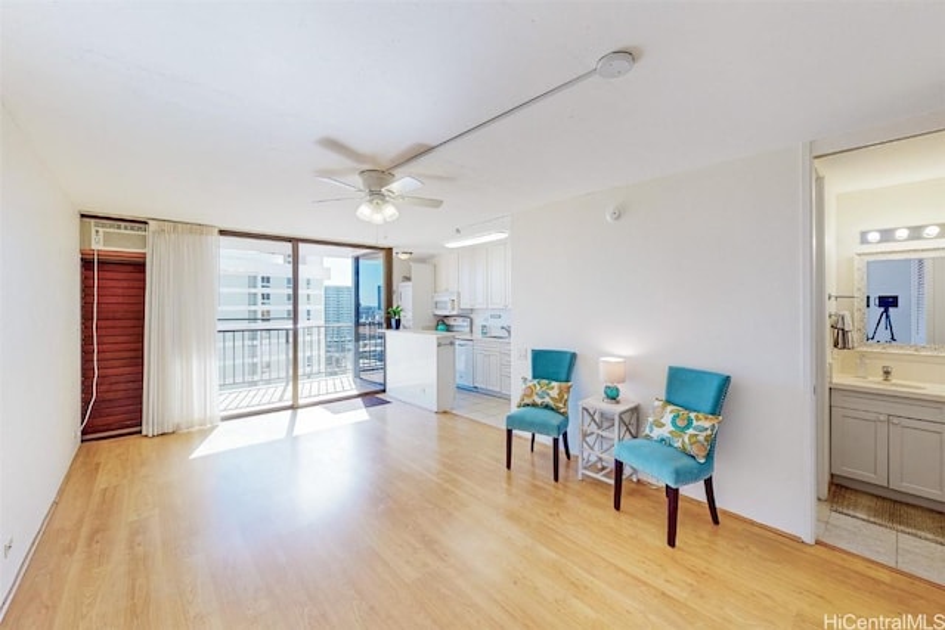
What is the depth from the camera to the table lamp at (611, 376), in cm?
306.4
